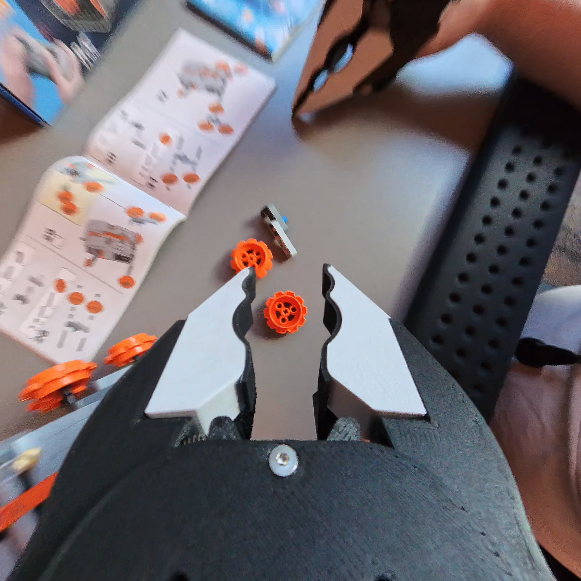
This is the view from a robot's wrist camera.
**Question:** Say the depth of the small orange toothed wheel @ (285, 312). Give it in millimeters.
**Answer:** 234 millimeters

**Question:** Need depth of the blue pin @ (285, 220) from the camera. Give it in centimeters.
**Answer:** 25.0 centimeters

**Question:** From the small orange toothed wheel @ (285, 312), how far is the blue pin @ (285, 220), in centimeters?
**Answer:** 9.3 centimeters

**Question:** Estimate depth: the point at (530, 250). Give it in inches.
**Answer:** 9.2 inches

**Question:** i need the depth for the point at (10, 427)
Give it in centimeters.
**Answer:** 21.8 centimeters

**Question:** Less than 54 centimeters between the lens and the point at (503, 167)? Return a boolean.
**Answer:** true

